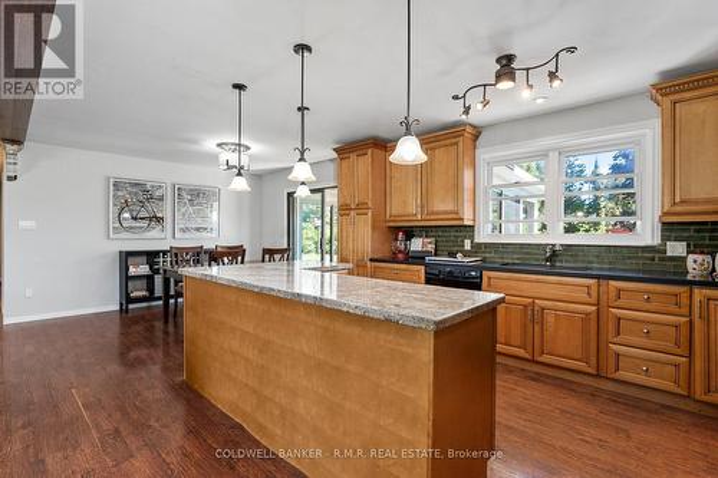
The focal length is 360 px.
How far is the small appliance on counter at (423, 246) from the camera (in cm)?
441.8
